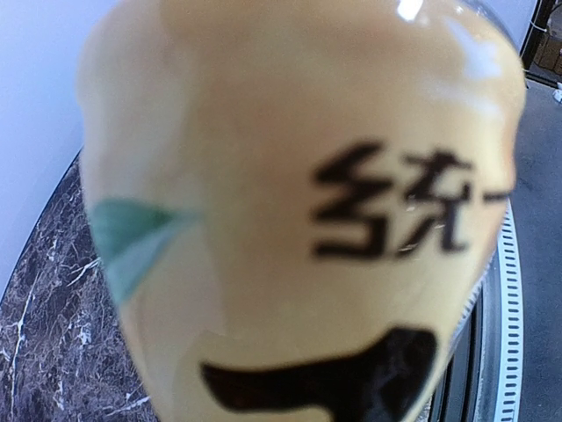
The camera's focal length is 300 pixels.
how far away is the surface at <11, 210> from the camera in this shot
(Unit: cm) 43 cm, roughly.
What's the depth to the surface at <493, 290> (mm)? Depth: 313 mm.
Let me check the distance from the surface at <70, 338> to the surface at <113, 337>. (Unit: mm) It comes to 84 mm.
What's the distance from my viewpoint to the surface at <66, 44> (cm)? Roughly 48 cm.
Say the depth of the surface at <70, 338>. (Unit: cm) About 35 cm.
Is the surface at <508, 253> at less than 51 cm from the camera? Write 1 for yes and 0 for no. 1
